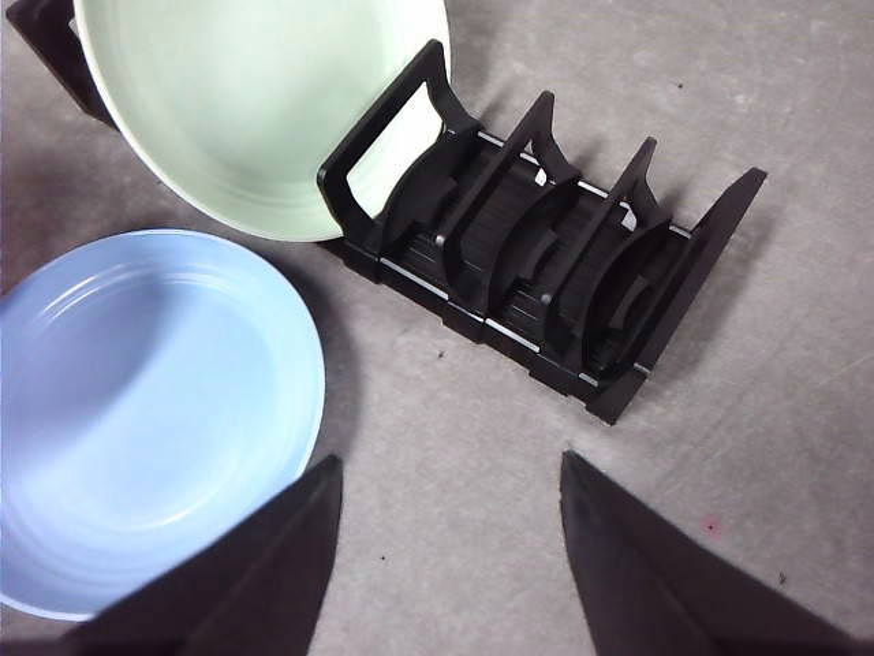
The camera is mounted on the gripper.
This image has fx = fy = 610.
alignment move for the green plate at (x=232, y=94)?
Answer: Left: 0.109 meters, up: 0.068 meters.
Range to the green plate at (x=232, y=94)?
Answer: 0.312 meters.
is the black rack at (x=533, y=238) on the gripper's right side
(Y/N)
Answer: Y.
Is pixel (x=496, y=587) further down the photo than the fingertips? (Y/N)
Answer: Y.
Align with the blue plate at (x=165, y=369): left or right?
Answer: Left.
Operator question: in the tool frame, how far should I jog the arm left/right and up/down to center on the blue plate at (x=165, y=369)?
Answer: Left: 0.154 meters, down: 0.072 meters.
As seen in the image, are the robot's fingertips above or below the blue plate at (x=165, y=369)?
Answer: Below.
